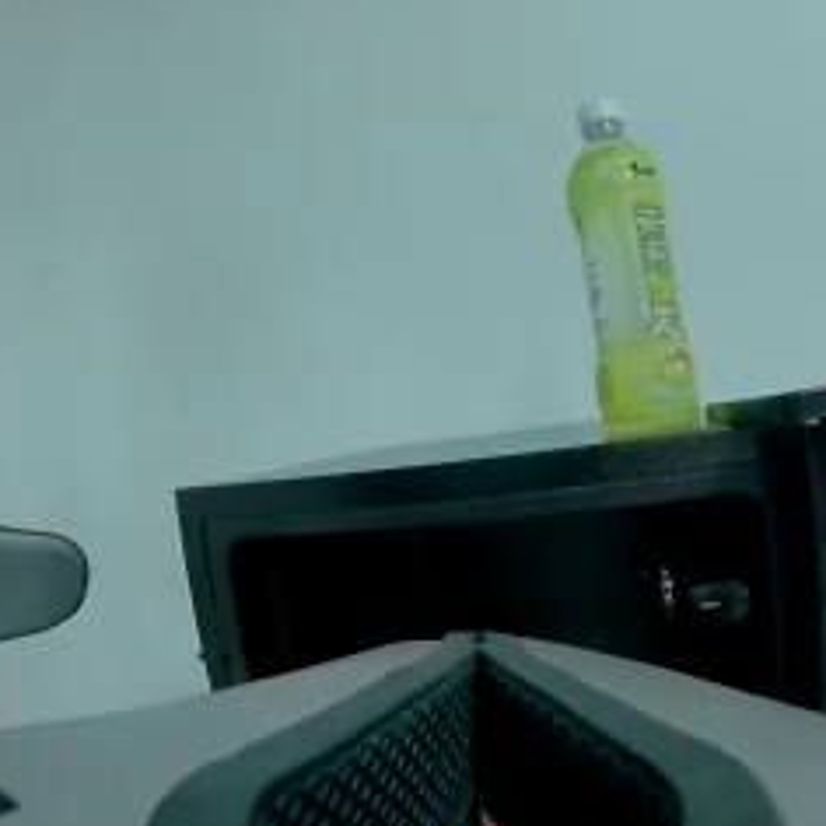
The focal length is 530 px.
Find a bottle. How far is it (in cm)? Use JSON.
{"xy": [631, 278], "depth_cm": 30.0}
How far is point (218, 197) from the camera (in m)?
0.72
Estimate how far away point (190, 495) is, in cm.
30.4
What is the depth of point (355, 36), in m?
0.71
